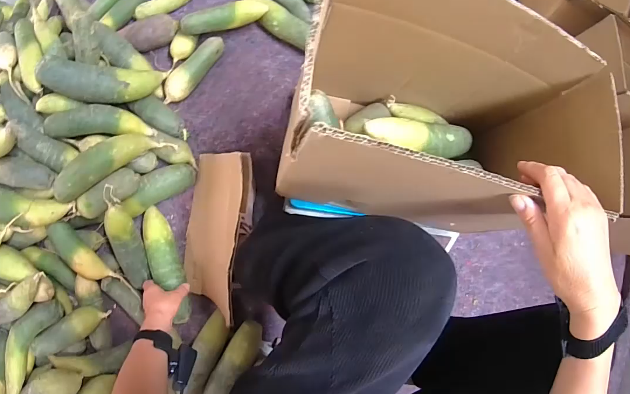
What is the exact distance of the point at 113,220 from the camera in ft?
1.809

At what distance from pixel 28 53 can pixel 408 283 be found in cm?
73.8

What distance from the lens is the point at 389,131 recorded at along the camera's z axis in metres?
0.453

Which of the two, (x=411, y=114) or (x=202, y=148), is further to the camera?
(x=202, y=148)

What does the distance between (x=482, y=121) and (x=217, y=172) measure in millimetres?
440

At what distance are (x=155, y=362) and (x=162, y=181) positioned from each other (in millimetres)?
323

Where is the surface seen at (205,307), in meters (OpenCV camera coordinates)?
(-0.207, 0.214, 0.644)

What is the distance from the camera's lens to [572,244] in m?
0.226

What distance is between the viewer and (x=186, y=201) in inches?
25.86

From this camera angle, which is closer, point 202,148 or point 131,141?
point 131,141

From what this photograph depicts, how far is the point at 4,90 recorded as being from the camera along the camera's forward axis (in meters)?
0.482

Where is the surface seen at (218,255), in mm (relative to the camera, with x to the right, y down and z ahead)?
(-152, 93, 554)

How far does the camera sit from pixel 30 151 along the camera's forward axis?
48.2 cm

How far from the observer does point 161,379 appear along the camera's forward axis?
1.234ft

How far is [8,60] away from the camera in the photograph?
47.9 cm

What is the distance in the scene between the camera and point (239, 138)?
670 mm

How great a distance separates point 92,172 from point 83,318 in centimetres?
26.9

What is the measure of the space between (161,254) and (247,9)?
0.491 meters

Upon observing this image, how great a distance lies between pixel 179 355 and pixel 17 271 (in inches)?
13.37

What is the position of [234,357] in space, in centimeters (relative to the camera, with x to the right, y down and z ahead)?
(-14.1, 29.0, 59.2)

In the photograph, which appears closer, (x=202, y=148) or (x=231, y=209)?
(x=231, y=209)
